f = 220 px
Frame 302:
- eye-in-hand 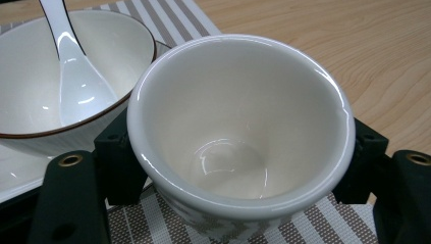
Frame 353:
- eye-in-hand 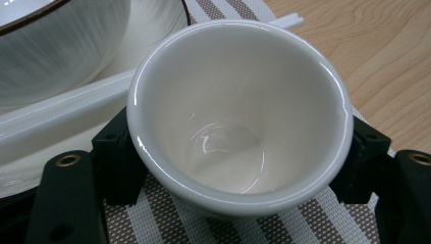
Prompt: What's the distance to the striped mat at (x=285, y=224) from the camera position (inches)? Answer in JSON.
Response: {"answer_in": 4.4}

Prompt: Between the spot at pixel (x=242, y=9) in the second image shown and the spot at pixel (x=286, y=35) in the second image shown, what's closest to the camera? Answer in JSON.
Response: {"answer": "spot at pixel (x=286, y=35) in the second image shown"}

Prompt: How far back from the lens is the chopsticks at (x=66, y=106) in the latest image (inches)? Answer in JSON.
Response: {"answer_in": 3.8}

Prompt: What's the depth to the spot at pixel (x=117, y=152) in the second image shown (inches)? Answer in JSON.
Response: {"answer_in": 2.8}

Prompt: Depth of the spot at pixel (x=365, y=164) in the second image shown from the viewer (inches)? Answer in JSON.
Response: {"answer_in": 2.9}

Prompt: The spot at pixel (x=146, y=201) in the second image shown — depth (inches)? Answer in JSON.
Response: {"answer_in": 4.5}

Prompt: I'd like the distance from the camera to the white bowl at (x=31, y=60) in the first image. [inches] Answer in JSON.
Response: {"answer_in": 6.5}

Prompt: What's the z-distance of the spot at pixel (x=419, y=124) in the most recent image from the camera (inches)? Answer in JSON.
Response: {"answer_in": 5.5}

